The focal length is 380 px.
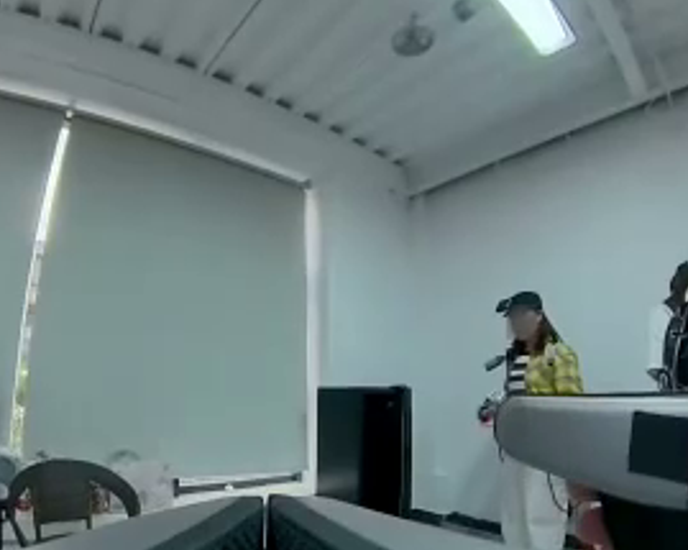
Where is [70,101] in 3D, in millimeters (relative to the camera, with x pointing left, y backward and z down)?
(1688, -2000, -1171)

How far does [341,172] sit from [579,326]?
2.250m

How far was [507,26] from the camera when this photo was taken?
223.7 centimetres

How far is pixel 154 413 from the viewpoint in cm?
210.0

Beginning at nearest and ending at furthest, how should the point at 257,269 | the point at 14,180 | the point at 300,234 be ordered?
the point at 14,180
the point at 257,269
the point at 300,234

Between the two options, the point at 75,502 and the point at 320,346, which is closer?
the point at 75,502

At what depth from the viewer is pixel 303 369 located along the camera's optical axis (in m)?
2.940

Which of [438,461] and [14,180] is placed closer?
[14,180]

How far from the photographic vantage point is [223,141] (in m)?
2.682

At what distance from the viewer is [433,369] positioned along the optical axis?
11.663 feet

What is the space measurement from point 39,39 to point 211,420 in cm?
270.7

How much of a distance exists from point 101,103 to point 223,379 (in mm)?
2018

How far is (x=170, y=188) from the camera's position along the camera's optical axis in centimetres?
247.3

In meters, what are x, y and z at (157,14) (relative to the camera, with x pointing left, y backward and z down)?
(1.043, -1.936, -1.606)

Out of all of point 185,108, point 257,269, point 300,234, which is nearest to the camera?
point 185,108

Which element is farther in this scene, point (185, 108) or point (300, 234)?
point (300, 234)

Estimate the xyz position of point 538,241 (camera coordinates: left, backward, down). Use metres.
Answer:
(-1.599, -3.134, -0.287)

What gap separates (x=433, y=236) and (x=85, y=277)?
3053mm

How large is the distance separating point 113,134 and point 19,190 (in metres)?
0.746

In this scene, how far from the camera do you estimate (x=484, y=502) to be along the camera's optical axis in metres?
2.935

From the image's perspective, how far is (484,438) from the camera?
10.129 ft

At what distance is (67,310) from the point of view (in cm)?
186.8

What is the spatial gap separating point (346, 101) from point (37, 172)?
7.339 feet
